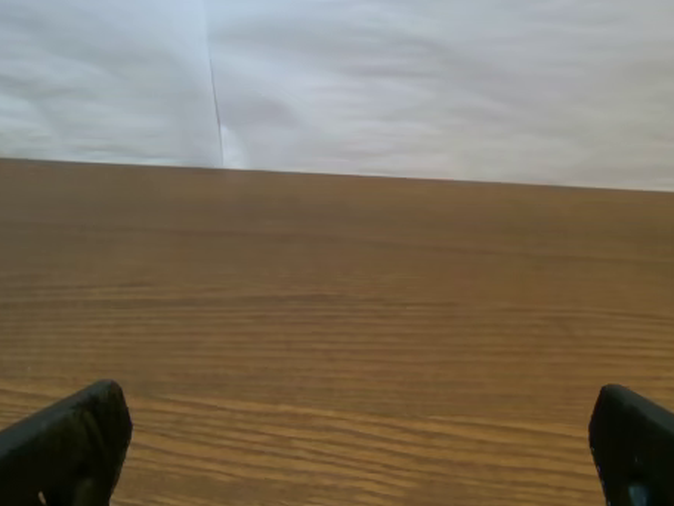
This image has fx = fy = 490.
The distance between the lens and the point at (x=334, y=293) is 421 millimeters.
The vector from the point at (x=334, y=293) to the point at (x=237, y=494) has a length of 193 millimeters.
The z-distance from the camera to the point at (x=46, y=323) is 390 millimeters.
